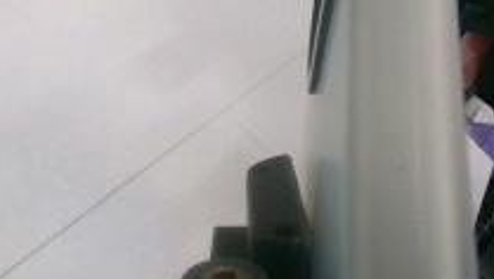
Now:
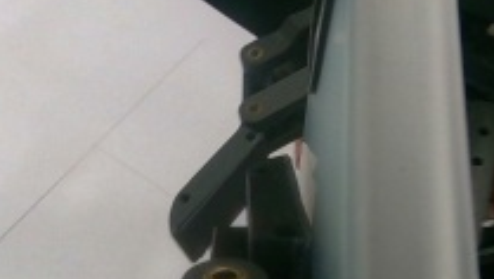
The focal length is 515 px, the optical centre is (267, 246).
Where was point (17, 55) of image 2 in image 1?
[170, 7]
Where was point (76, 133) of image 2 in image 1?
[211, 92]
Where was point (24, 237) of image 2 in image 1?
[157, 178]
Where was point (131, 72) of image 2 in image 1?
[264, 45]
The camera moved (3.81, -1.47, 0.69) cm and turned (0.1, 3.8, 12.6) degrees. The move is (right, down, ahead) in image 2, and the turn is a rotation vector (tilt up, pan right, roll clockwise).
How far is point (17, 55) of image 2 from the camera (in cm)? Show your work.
In image 1: (170, 7)
Lens distortion: small
With the camera's turn undone = (170, 7) rotated by (-0.1, -3.8, -12.6) degrees = (84, 35)
Parallax in x = 84 - 17 = 67 px
Pixels from centre = 84 - 267 = -183 px
Depth = (focal length * move right - pixels from centre * move ahead) / parallax = (515 * 3.81 - (-183) * 0.69) / 67 = (1962.15 - (-126.27)) / 67 = 2088.42 / 67 = 31.2 cm
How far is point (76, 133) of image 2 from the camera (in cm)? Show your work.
In image 1: (211, 92)
Lens distortion: small
With the camera's turn undone = (211, 92) rotated by (-0.1, -3.8, -12.6) degrees = (144, 111)
Parallax in x = 144 - 76 = 68 px
Pixels from centre = 144 - 267 = -123 px
Depth = (focal length * move right - pixels from centre * move ahead) / parallax = (515 * 3.81 - (-123) * 0.69) / 68 = (1962.15 - (-84.87)) / 68 = 2047.02 / 68 = 30.1 cm
